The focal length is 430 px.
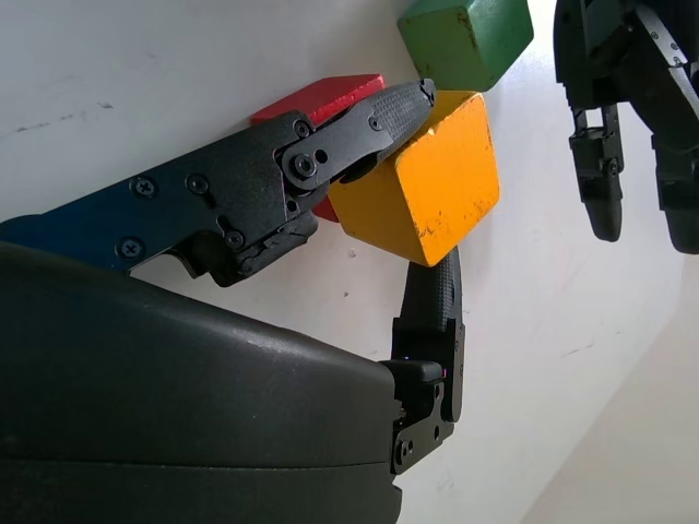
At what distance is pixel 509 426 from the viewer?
1.438 feet

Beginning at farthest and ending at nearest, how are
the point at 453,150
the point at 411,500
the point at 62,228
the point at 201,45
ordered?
the point at 411,500 → the point at 201,45 → the point at 453,150 → the point at 62,228

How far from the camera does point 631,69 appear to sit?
19.6 centimetres

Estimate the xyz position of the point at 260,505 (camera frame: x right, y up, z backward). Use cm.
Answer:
(-1.5, -3.8, -6.6)

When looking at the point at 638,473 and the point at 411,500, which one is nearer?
the point at 411,500

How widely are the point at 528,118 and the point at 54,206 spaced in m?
0.307

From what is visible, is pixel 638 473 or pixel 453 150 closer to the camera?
pixel 453 150

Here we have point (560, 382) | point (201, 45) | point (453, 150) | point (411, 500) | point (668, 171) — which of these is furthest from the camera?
point (560, 382)

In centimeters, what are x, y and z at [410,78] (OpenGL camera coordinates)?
(2.9, 10.6, -24.4)

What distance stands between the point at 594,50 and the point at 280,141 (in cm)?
18.9

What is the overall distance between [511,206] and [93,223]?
1.050ft

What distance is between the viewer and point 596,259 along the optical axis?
464 millimetres

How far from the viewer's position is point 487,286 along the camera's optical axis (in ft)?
1.141

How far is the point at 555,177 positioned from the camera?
0.370 meters

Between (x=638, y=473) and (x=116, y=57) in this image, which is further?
(x=638, y=473)

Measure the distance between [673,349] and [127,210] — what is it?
821 millimetres

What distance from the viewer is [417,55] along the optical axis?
0.771ft

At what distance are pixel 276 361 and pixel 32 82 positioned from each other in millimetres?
143

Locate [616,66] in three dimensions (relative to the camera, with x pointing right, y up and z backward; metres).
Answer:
(0.122, 0.094, -0.202)

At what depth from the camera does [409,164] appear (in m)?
0.121

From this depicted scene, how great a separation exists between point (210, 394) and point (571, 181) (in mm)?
404

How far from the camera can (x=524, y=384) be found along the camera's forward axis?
436 millimetres

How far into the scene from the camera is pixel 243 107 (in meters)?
0.188
